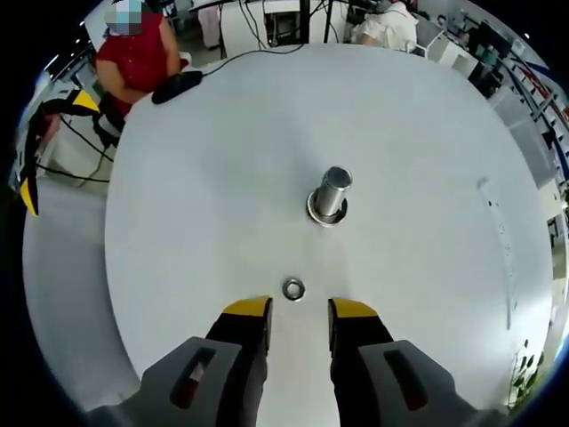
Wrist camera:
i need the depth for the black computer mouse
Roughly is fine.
Looks like 24 cm.

